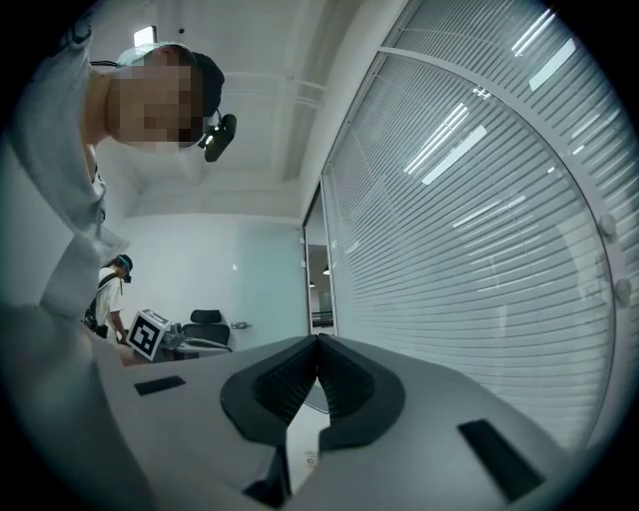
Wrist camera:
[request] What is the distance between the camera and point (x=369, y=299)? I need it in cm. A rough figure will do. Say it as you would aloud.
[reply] sixty-six centimetres
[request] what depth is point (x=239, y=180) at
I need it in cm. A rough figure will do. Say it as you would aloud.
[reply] two hundred twenty-nine centimetres
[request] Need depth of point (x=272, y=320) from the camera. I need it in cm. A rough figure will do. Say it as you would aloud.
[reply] one hundred sixty-three centimetres
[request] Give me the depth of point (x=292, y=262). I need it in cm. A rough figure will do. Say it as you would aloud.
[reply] one hundred ninety-six centimetres
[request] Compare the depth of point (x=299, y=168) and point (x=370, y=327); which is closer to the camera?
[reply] point (x=370, y=327)
